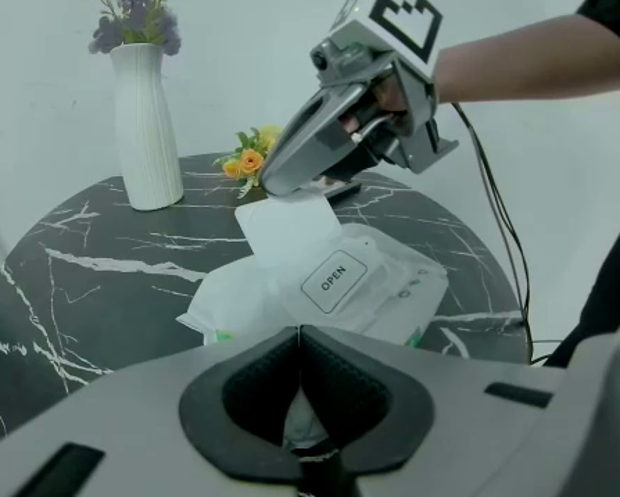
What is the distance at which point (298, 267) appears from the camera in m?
0.143

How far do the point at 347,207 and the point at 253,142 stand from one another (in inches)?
8.47

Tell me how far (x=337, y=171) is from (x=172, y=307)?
7.42 inches

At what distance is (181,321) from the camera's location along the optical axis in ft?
0.479

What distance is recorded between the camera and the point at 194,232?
24.1 centimetres

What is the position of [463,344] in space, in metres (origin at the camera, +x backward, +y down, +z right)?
(-0.155, 0.087, 0.135)

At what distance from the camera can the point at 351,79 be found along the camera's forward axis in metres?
0.121

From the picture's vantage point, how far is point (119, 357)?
109 mm

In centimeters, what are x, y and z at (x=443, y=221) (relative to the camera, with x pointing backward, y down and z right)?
(-35.6, -4.7, 25.1)

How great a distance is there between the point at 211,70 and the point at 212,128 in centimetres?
18.5

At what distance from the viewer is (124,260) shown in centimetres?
18.3

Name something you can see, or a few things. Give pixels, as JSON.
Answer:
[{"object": "wet wipes pack", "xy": [377, 289]}, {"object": "table", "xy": [92, 283]}]

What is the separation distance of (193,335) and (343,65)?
23.2 cm

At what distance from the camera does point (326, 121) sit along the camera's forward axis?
0.123 metres

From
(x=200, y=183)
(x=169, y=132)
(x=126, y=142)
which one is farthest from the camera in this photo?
(x=200, y=183)

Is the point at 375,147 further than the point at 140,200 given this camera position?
No

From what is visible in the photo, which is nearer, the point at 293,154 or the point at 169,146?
the point at 293,154

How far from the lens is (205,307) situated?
12.6cm
